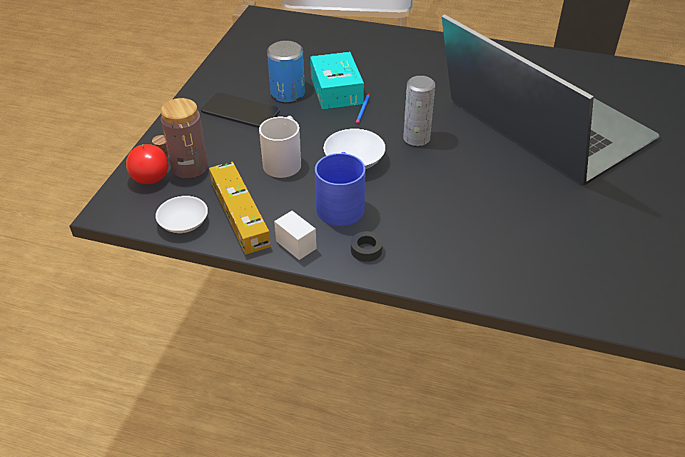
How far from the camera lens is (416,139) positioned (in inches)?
56.19

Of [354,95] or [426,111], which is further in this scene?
[354,95]

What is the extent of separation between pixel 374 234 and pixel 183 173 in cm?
38.8

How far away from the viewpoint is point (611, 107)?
4.979 feet

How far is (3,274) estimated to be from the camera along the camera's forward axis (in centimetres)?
218.4

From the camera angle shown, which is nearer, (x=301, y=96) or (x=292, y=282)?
(x=292, y=282)

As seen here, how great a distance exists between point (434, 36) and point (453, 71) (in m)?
0.32

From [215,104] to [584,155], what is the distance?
0.75 meters

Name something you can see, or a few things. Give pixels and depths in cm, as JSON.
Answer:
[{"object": "laptop", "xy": [538, 107], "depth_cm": 131.1}, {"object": "bowl", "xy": [357, 145], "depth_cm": 143.3}]

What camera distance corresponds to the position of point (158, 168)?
1.33 meters

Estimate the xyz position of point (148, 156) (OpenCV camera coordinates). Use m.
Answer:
(-0.351, -0.131, 1.319)

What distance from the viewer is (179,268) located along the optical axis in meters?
2.20

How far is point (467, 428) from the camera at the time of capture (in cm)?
180.5

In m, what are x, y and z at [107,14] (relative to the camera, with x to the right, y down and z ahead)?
(-1.078, -0.980, 3.350)

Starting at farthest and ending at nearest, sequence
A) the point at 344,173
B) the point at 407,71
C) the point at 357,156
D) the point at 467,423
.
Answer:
1. the point at 467,423
2. the point at 407,71
3. the point at 357,156
4. the point at 344,173

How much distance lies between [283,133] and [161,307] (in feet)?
2.97

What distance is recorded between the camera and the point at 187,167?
4.428 ft

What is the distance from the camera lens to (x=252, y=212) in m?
1.25
